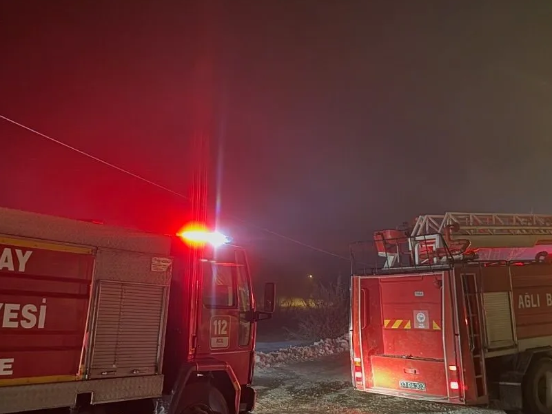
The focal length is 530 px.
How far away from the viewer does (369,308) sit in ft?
33.2

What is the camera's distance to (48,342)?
4.53 meters

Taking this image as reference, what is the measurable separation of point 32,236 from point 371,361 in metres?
7.19

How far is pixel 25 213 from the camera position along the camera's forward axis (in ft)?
14.5

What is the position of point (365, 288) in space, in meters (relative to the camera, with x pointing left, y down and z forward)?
(-1.65, 1.57, 10.22)

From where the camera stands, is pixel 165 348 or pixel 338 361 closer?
pixel 165 348

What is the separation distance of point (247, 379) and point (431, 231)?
5.07 metres

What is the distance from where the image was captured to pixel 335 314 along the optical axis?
1155 inches

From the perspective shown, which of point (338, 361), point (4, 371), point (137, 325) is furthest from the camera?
point (338, 361)

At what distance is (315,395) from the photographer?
1174 cm

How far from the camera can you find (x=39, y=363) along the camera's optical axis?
4440mm

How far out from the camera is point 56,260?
4636mm

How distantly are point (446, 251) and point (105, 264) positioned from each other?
257 inches

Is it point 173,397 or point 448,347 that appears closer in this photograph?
point 173,397

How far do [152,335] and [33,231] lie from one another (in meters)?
1.80

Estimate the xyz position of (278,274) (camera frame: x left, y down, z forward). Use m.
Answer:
(-0.06, 6.41, 49.46)

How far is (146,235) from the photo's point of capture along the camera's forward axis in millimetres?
5634

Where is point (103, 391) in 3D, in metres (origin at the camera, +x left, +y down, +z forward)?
(1.71, 1.84, 4.96)

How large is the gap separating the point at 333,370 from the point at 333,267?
1119 inches

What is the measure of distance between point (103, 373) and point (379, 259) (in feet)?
22.6

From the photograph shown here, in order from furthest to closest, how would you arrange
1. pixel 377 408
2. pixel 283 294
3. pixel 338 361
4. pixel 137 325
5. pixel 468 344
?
pixel 283 294 > pixel 338 361 > pixel 377 408 > pixel 468 344 > pixel 137 325

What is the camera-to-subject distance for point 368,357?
32.6ft

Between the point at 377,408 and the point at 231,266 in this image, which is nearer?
the point at 231,266
